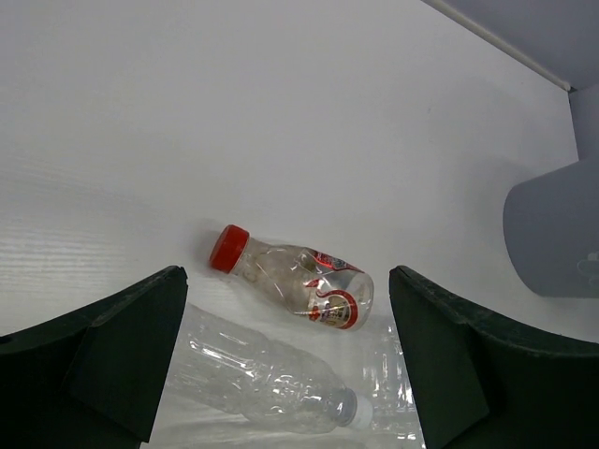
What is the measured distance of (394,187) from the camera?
0.454 m

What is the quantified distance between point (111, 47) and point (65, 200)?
0.142 meters

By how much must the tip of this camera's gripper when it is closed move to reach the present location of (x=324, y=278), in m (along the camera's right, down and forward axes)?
(0.026, 0.027, 0.179)

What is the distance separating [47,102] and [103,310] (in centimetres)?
26.1

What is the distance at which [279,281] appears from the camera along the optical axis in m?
0.310

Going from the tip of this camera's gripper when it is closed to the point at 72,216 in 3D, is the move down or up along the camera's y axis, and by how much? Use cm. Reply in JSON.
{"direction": "up", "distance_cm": 2.6}

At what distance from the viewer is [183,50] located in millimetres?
346

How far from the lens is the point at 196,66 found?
34.9 centimetres

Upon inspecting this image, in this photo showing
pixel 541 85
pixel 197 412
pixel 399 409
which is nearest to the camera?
pixel 197 412

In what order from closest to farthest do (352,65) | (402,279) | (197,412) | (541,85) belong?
(402,279)
(197,412)
(352,65)
(541,85)

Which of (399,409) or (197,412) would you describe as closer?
(197,412)

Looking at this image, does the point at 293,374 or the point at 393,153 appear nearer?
the point at 293,374

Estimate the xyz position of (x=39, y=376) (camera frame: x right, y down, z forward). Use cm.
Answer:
(-4.9, 2.7, 6.7)

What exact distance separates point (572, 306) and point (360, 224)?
46.5 cm

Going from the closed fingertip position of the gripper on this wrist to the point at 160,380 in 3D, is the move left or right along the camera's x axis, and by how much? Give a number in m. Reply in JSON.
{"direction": "left", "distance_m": 0.042}

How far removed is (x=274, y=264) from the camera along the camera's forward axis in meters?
0.312

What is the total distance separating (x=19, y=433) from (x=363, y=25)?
542 millimetres

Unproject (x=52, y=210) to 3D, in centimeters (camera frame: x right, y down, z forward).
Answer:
(-18.3, -1.5, 26.6)

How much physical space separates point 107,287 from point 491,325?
0.885 ft

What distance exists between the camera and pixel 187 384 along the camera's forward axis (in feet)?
0.944

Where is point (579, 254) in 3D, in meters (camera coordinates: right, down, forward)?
(0.363, 0.033, 0.474)

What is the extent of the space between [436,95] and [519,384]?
1.823ft

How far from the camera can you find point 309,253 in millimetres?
336

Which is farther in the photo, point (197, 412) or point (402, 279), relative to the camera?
point (197, 412)

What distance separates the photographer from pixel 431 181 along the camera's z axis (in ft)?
1.621

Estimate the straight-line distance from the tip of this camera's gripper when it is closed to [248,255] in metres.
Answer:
0.160

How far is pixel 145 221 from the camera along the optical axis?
0.975 feet
